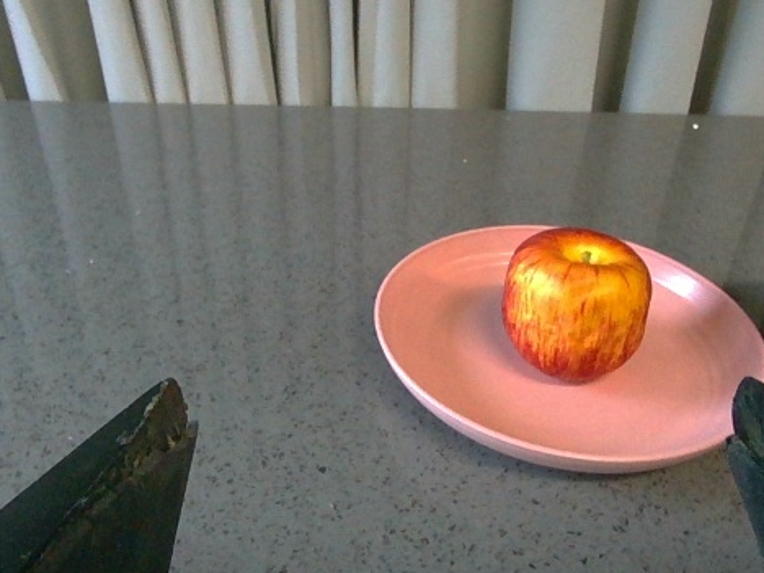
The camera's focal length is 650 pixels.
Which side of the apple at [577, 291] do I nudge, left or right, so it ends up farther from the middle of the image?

Left.

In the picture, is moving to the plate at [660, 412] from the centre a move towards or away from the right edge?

Towards.

